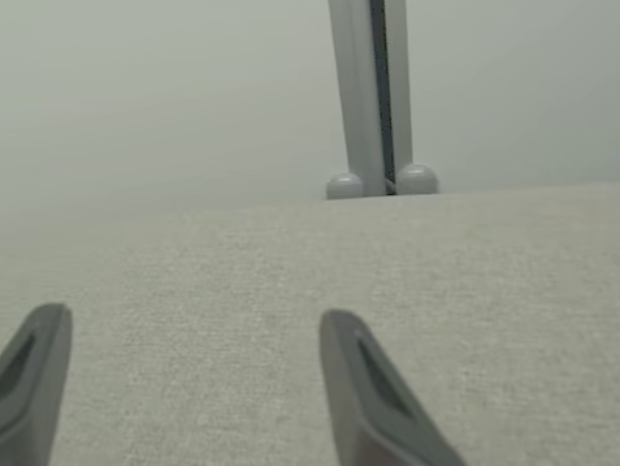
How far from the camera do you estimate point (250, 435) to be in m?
0.222

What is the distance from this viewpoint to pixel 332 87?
0.650 metres

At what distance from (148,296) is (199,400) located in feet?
0.293

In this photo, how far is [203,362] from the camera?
26.1 centimetres

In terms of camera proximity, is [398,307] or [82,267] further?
[82,267]

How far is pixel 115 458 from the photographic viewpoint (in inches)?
8.60

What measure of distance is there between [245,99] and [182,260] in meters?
0.355

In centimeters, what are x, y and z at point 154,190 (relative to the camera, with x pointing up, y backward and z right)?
(5.0, -73.1, -18.1)

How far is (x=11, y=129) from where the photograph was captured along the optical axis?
71.9 centimetres

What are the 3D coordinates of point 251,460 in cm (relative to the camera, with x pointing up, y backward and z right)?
(-7.7, -21.2, -2.0)

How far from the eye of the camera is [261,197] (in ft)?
2.345

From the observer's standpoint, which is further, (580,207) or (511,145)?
(511,145)

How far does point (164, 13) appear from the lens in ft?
2.083

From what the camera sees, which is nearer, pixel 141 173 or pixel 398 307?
pixel 398 307

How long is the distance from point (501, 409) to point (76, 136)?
24.14 inches

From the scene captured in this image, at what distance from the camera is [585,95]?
627mm

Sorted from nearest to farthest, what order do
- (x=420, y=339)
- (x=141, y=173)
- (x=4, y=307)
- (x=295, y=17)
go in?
1. (x=420, y=339)
2. (x=4, y=307)
3. (x=295, y=17)
4. (x=141, y=173)

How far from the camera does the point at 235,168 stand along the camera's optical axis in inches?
27.71

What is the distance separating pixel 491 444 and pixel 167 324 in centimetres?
14.8

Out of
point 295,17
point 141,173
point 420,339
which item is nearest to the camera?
point 420,339

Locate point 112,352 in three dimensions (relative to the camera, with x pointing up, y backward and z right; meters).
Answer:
(-0.053, -0.274, -0.088)

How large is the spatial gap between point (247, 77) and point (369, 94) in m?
0.121
